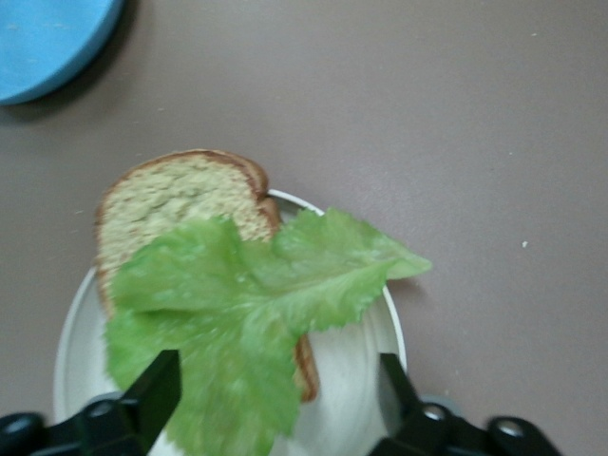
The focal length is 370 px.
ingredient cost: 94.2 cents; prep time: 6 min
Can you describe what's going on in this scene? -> A green lettuce leaf lies across bread on a white plate, as if a sandwich is being put together. The plate sits on a plain grey-brown surface, with part of a round blue object in the top left corner. Two black gripper fingers reach in from the bottom.
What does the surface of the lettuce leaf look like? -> It is crinkled and ruffled, with a pale rib and veins running through it.
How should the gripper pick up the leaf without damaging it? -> It should pinch the leaf lightly and lift it slowly, since it is thin and could tear easily.
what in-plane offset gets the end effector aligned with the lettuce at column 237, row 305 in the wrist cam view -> Left: 2.1 cm; up: 2.3 cm
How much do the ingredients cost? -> The ingredients cost 94.2 cents.
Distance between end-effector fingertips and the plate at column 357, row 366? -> 5.0 cm
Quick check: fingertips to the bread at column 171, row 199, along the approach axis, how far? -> 4.5 cm
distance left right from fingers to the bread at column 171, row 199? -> Left: 6.2 cm
